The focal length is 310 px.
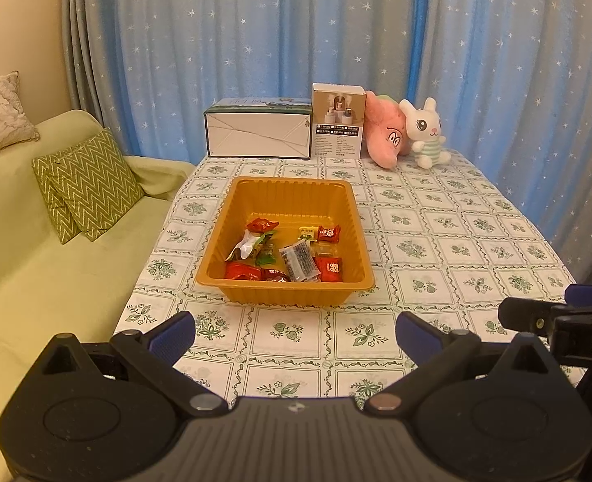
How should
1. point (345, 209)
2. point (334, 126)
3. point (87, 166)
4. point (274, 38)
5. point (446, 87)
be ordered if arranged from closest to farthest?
1. point (345, 209)
2. point (334, 126)
3. point (446, 87)
4. point (274, 38)
5. point (87, 166)

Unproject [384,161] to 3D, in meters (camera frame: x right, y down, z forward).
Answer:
(0.222, -0.199, 0.736)

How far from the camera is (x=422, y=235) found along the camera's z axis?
0.537m

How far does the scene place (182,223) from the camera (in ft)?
1.800

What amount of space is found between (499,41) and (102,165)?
1.575 m

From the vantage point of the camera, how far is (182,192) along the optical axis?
2.072 ft

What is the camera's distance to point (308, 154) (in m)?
0.776

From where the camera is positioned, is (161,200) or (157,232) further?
(161,200)

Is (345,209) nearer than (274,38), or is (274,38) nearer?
(345,209)

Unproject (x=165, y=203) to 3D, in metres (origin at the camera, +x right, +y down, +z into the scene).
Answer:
(-0.564, -0.162, 1.239)

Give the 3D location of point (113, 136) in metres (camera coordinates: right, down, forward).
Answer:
(-0.912, -0.518, 1.272)

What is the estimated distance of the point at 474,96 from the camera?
0.841 meters

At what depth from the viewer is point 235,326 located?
38.1cm

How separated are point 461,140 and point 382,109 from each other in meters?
0.420

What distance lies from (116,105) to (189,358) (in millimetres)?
1374

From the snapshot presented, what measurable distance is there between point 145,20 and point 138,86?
0.317 metres

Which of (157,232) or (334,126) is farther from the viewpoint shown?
(157,232)

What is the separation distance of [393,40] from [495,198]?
54.9 cm

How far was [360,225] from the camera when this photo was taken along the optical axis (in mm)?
452

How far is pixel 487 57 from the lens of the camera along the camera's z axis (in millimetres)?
745

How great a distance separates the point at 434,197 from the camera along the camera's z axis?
0.648m

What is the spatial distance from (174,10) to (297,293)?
1.208 m

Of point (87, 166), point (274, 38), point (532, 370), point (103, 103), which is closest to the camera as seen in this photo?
point (532, 370)
